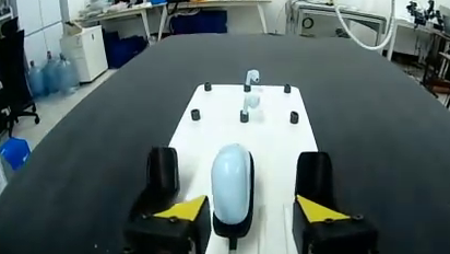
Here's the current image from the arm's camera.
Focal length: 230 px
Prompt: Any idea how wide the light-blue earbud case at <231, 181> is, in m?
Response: Something like 0.02 m.

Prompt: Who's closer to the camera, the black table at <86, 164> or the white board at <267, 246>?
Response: The white board is in front.

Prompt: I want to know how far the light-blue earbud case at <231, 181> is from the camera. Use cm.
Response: Around 13 cm.

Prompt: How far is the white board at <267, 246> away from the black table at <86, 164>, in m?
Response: Roughly 0.22 m in a straight line.

